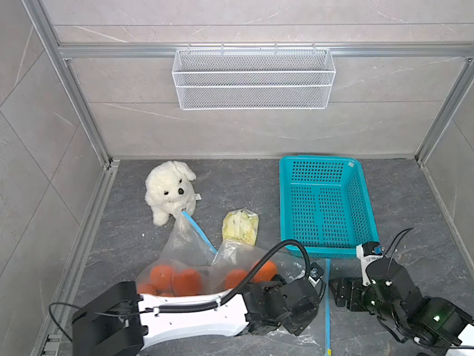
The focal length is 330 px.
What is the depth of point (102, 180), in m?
1.234
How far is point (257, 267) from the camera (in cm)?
58.4
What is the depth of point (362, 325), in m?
0.853
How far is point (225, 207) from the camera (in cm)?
108.9
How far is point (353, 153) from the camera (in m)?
1.260
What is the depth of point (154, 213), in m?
1.029
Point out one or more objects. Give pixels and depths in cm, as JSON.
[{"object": "white plush dog", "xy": [170, 190], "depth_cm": 91.6}]
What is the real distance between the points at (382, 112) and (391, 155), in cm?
20.6
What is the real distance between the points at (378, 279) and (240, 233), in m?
0.454
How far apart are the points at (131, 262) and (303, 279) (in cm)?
57.7
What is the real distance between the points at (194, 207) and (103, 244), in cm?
29.5
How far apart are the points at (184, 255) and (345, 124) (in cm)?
69.7
